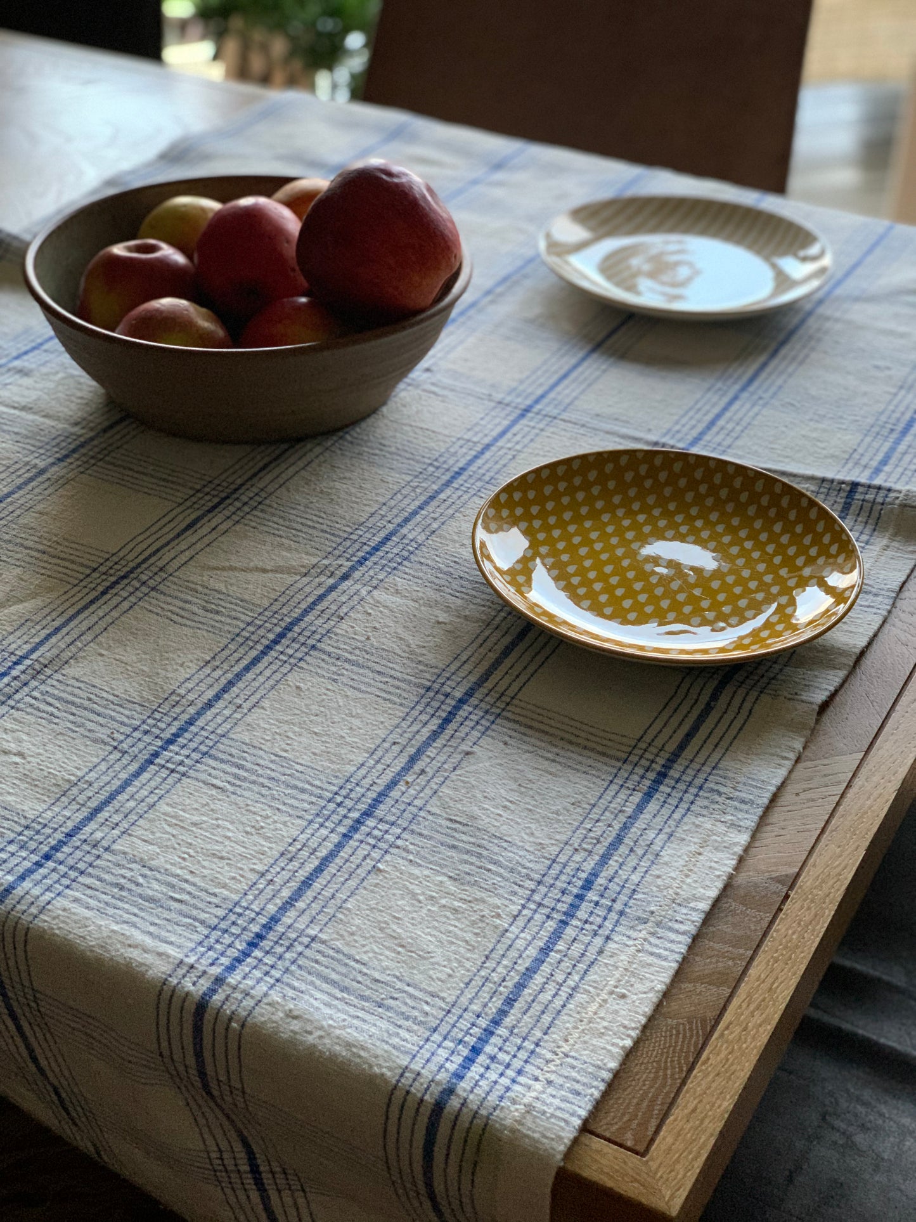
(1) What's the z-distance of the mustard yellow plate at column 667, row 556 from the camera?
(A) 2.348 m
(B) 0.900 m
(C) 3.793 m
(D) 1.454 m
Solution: B
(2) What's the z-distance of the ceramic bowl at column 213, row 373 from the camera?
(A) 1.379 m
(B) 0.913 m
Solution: B
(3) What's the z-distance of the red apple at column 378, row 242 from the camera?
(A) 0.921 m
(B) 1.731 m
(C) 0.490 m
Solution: A
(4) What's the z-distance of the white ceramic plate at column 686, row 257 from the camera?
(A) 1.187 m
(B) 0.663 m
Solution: A
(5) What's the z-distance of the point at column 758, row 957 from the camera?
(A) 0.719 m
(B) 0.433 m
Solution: A
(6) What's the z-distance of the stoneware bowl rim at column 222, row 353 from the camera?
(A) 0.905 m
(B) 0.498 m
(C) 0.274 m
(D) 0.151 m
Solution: A
